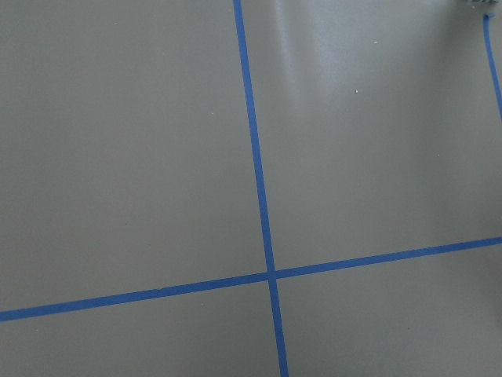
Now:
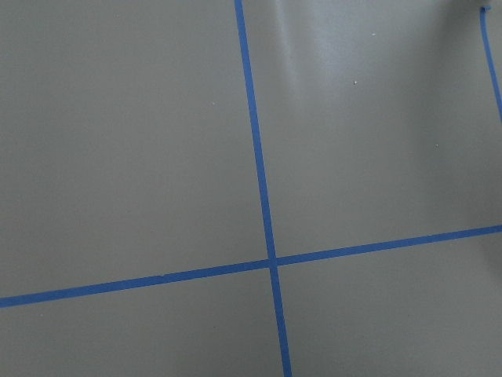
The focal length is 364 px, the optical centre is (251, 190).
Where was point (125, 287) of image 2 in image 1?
[122, 301]
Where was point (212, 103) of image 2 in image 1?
[212, 113]
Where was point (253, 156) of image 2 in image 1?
[253, 167]
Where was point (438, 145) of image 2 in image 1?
[439, 156]
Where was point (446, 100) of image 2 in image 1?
[448, 109]
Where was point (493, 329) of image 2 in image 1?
[494, 342]
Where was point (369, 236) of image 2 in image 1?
[370, 248]
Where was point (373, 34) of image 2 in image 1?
[375, 42]
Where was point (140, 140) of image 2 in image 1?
[138, 151]
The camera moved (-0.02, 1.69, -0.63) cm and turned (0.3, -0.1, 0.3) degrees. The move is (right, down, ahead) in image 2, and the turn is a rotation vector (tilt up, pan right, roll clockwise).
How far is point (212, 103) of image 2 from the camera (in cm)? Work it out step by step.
Same point in image 1: (212, 113)
Lens distortion: small
With the camera's turn undone = (212, 113) rotated by (-0.3, 0.1, -0.3) degrees = (212, 115)
Parallax in y = 115 − 103 = 12 px
Pixels from centre = 115 − 190 = -75 px
Depth = (focal length × move down − pixels from centre × move ahead) ÷ parallax = (364 × 1.69 − (-75) × (-0.63)) ÷ 12 = (615.16 − 47.25) ÷ 12 = 567.91 ÷ 12 = 47.3 cm
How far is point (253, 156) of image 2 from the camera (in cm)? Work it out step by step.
Same point in image 1: (253, 167)
Lens distortion: small
With the camera's turn undone = (253, 167) rotated by (-0.3, 0.1, -0.3) degrees = (254, 169)
Parallax in y = 169 − 156 = 13 px
Pixels from centre = 169 − 190 = -21 px
Depth = (focal length × move down − pixels from centre × move ahead) ÷ parallax = (364 × 1.69 − (-21) × (-0.63)) ÷ 13 = (615.16 − 13.23) ÷ 13 = 601.93 ÷ 13 = 46.3 cm
